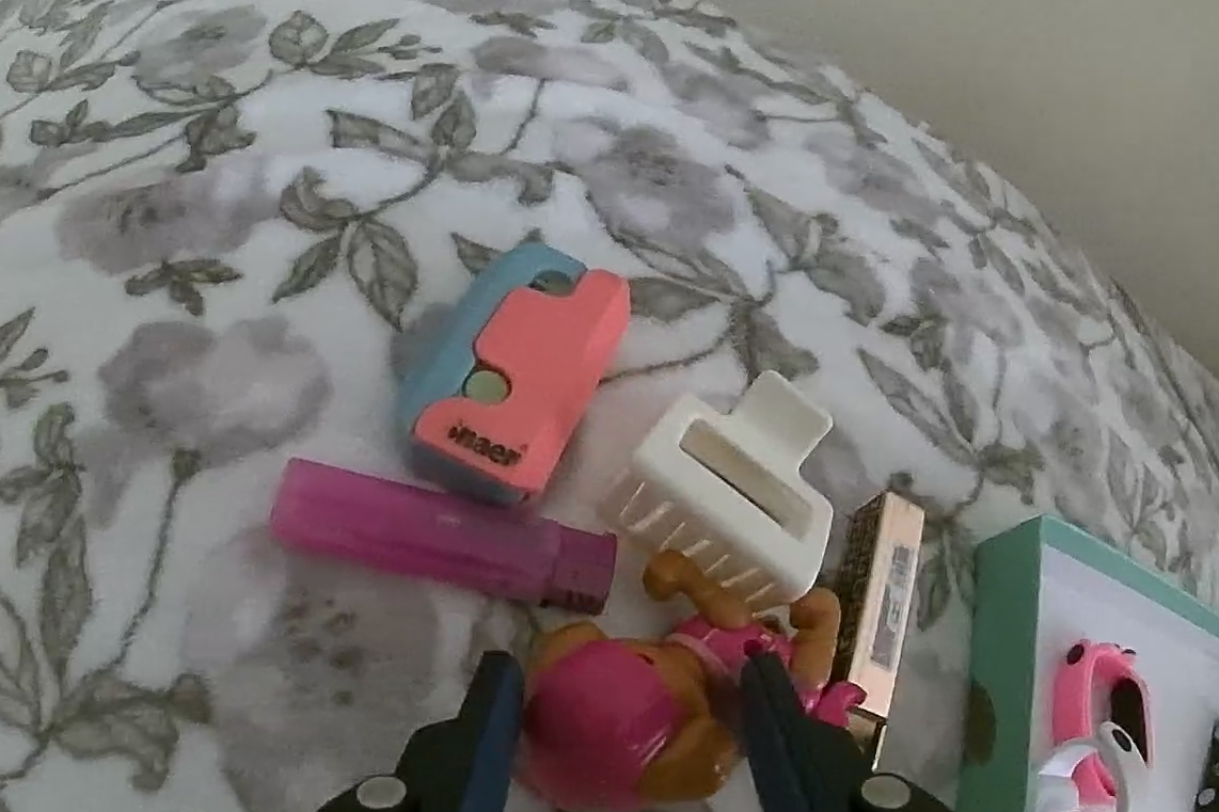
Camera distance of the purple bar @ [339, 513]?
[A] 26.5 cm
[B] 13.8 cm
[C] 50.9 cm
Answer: [B]
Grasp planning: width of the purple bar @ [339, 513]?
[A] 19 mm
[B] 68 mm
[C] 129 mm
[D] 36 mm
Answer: [A]
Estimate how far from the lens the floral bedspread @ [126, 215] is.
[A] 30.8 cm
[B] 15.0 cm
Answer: [B]
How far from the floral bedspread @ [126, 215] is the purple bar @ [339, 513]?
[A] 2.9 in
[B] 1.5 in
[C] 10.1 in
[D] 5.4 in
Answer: [D]
